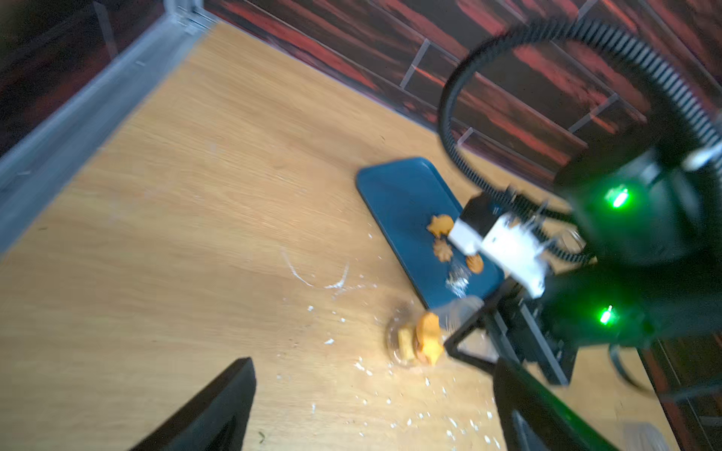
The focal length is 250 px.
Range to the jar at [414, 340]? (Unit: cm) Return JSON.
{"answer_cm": 31}
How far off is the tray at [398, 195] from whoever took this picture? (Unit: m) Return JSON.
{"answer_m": 0.49}
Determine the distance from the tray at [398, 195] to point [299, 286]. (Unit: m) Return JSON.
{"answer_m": 0.25}
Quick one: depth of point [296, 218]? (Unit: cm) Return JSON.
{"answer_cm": 38}
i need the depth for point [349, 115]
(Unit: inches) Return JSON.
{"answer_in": 21}
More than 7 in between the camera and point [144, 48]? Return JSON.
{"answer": true}
